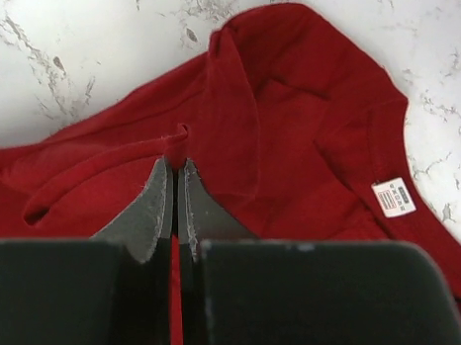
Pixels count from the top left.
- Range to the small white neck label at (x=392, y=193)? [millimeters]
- Somewhere near 267 mm.
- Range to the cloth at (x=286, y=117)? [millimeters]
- Somewhere near 289 mm.
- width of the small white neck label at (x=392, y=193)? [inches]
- Best guess: 0.8 in.
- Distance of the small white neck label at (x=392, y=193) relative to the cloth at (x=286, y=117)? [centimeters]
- About 8.9 cm apart.
